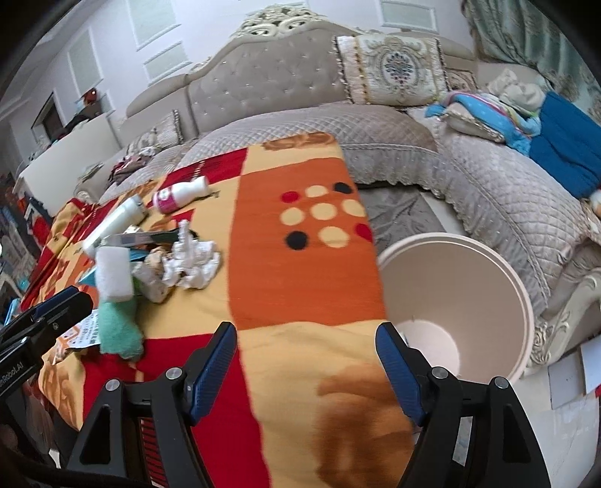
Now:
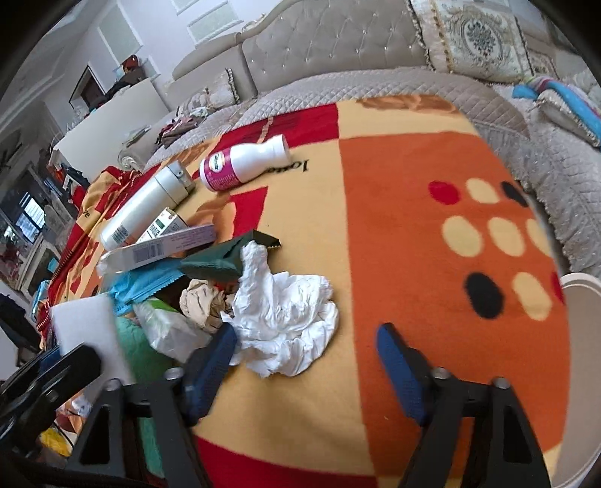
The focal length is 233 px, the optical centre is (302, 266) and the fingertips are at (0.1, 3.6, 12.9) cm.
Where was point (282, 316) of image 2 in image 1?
[191, 256]
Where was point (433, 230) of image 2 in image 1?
[276, 216]
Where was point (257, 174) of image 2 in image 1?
[189, 201]
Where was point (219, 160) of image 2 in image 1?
[165, 193]
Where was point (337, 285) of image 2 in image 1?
[222, 247]
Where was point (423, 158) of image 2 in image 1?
[286, 180]
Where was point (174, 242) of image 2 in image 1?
[141, 237]
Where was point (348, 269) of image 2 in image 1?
[229, 240]
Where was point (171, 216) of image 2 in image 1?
[136, 228]
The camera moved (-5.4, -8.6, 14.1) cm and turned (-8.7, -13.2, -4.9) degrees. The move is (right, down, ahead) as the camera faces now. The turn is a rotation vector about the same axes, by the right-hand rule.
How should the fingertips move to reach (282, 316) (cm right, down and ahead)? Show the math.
In image 1: (191, 256)
Lens distortion: small
With the camera's turn undone = (191, 256) rotated by (8.7, 13.2, 4.9) degrees = (252, 215)
Shift in y = 215 - 316 = -101 px
Pixels from centre = 215 - 266 = -51 px
Depth = (focal length * move down - pixels from centre * move ahead) / shift = (233 * (-8.6) - (-51) * 14.1) / (-101) = (-2003.8 - (-719.1)) / (-101) = -1284.7 / (-101) = 12.7 cm
Right of the camera = (x - centre x) * depth / focal length = (282 - 302) * 12.7 / 233 = -1.1 cm
Down from the camera = (y - centre y) * depth / focal length = (316 - 266) * 12.7 / 233 = 2.7 cm
From the fingertips = (right, down, depth) - fingertips = (-1.1, 2.7, 12.7) - (0.1, 3.6, 12.9) = (-1.2, -0.9, -0.2) cm
Between the fingers? yes
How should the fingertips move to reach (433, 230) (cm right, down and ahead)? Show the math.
In image 1: (276, 216)
Lens distortion: too large to triangulate
Depth ≈ 14.8 cm
Right of the camera ≈ 9.5 cm
Down from the camera ≈ -2.6 cm
From the fingertips = (right, down, depth) - fingertips = (9.5, -2.6, 14.8) - (0.1, 3.6, 12.9) = (9.4, -6.2, 1.9) cm
Between the fingers? no
